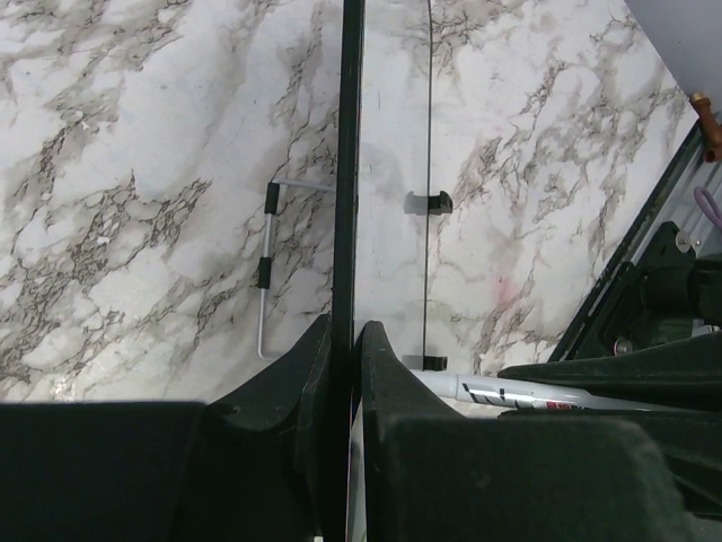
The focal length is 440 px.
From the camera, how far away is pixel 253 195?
0.373m

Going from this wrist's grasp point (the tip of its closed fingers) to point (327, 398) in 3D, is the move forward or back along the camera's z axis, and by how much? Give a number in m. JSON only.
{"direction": "back", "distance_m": 0.040}

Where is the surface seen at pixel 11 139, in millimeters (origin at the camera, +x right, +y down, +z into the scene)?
(-249, -97, 309)

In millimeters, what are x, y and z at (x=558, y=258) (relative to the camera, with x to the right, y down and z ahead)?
(223, -21, 504)

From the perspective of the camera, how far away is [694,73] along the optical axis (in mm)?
605

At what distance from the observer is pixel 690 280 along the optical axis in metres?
0.495

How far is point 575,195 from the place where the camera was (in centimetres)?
51.8

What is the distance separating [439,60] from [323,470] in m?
0.449

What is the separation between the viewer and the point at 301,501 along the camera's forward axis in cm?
8.3

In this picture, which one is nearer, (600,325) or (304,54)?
(304,54)

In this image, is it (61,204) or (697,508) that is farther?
(61,204)

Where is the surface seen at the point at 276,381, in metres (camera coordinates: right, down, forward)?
(-0.018, 0.022, 0.092)

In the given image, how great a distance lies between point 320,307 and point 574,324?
30.6cm

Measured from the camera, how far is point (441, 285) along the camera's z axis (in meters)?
0.441

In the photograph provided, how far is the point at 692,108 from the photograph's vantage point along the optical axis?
612 millimetres

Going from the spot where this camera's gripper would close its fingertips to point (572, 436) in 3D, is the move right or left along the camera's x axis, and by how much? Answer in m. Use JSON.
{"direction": "right", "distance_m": 0.022}

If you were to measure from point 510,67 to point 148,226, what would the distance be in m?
0.411

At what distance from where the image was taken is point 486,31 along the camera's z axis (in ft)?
1.572

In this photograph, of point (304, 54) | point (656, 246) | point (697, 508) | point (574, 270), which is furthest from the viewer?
point (656, 246)

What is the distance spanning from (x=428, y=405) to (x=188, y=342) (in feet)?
1.014

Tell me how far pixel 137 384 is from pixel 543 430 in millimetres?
359

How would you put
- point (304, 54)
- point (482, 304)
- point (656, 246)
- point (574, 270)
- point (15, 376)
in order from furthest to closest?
1. point (656, 246)
2. point (574, 270)
3. point (482, 304)
4. point (304, 54)
5. point (15, 376)

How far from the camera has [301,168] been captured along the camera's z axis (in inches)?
15.36

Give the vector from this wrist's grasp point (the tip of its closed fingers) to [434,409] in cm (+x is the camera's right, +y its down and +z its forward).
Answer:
(1.9, 0.4, -7.2)

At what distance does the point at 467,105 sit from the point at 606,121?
0.209 meters

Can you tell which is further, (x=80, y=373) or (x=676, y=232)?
(x=676, y=232)

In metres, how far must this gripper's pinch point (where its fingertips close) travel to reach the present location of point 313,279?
0.244
